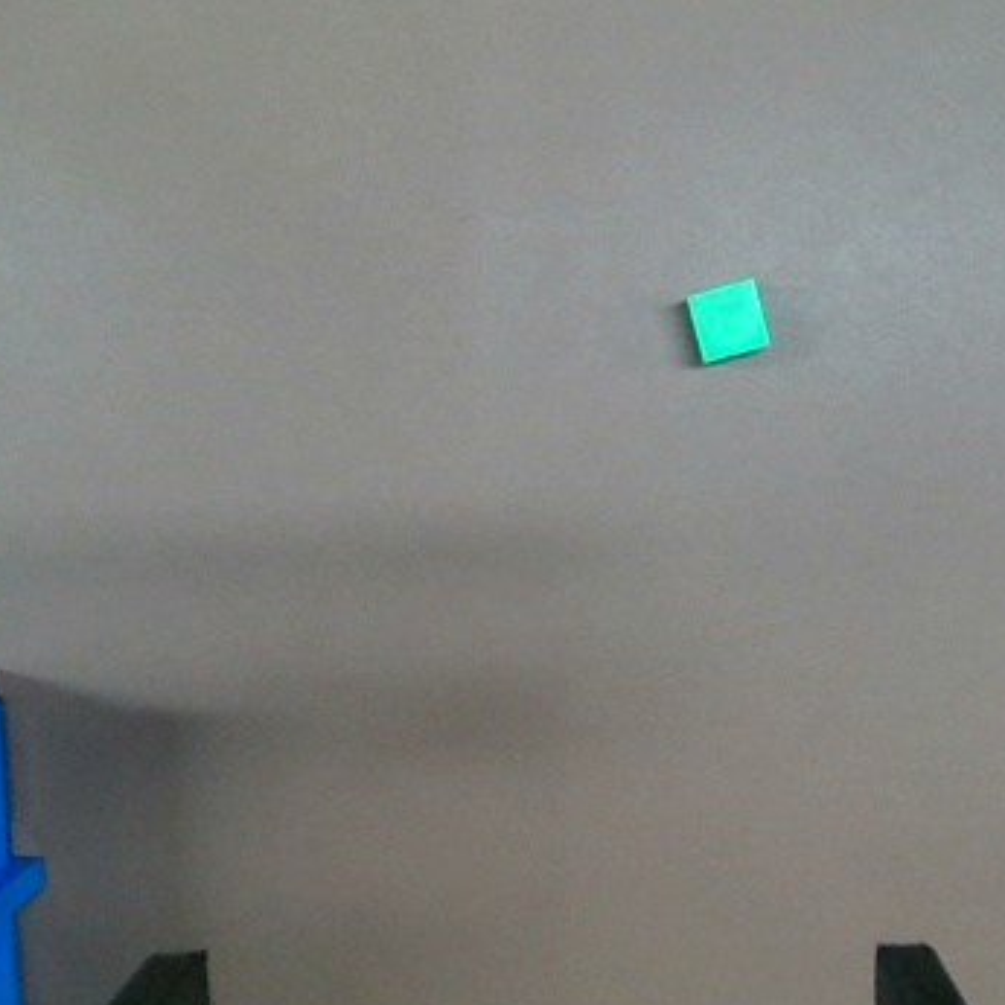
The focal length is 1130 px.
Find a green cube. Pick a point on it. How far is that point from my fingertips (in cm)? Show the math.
Where the fingertips would meet: at (544, 968), depth ~ 16.4 cm
Green cube: at (726, 321), depth ~ 57.3 cm
Forward = object depth - fingertip depth = 57.3 - 16.4 = 40.9 cm
Right of the fingertips ~ 6.5 cm
Down from the fingertips ~ -18.0 cm
Total distance = sqrt(forward**2 + right**2 + down**2) = sqrt(40.9**2 + 6.5**2 + (-18.0)**2) = 45.2 cm
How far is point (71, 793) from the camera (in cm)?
65.6
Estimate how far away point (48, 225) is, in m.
0.601
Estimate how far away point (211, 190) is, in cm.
59.4
